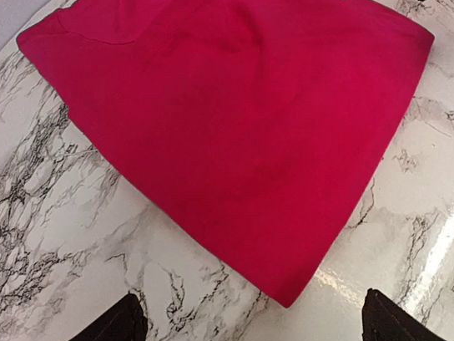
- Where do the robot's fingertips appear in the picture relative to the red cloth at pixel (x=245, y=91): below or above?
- below
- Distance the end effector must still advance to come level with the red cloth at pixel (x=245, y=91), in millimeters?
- 129 mm
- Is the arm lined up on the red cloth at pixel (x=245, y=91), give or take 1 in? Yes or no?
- no
